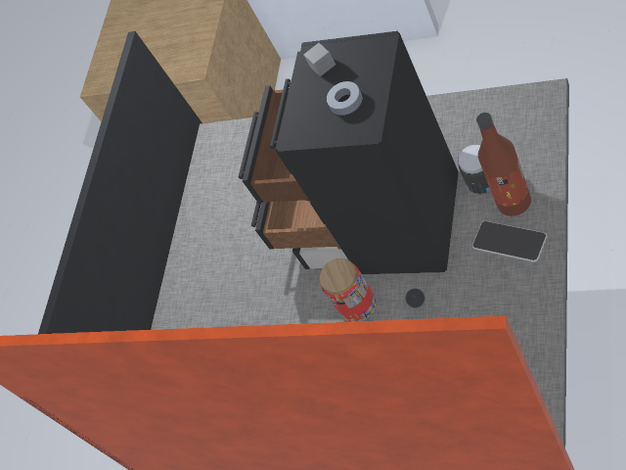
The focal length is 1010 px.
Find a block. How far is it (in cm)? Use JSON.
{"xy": [319, 59], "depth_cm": 190.9}
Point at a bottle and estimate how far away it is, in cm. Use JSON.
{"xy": [502, 169], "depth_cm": 204.5}
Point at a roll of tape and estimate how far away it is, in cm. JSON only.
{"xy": [347, 104], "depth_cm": 185.0}
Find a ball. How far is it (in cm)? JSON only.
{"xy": [415, 298], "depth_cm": 212.0}
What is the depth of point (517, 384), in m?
1.568
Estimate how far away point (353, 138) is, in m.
1.827
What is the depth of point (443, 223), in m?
2.163
